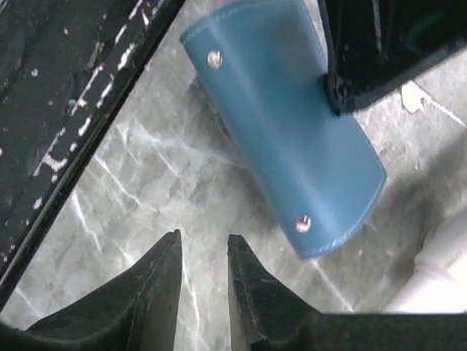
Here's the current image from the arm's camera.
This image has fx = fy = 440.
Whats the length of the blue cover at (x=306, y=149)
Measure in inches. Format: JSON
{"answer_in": 4.1}
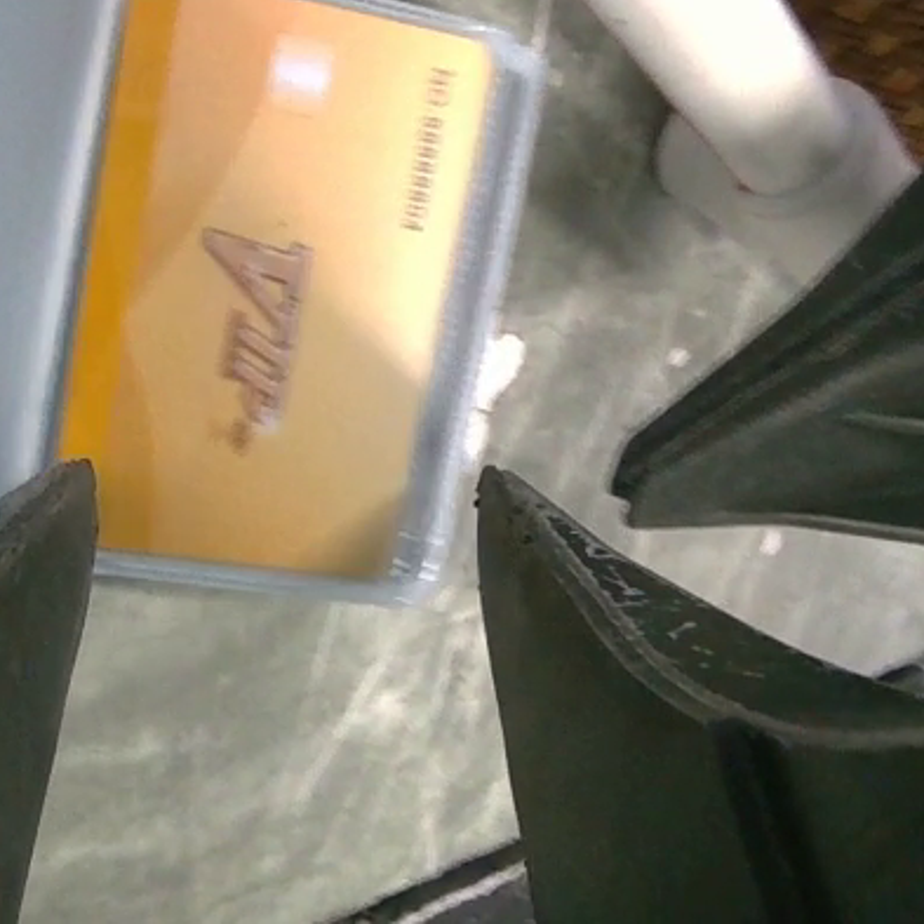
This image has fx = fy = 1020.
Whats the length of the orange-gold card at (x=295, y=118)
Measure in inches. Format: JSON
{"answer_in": 3.4}
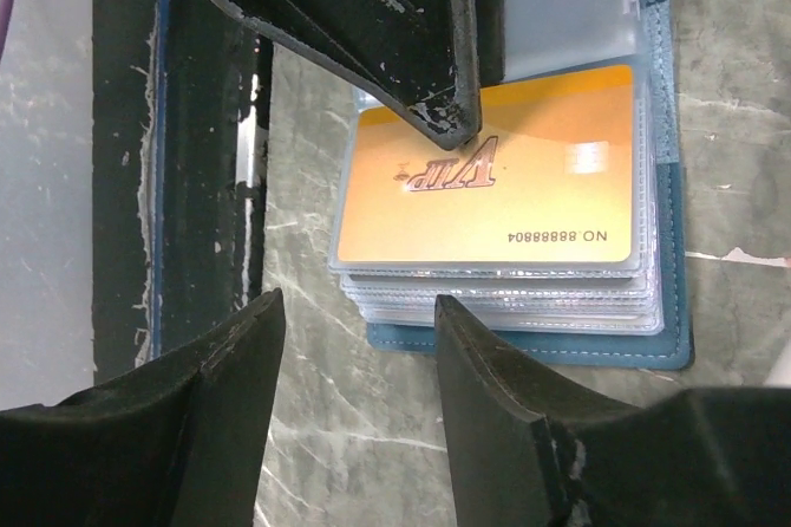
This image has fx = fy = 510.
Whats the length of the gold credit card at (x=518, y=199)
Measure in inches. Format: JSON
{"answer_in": 3.4}
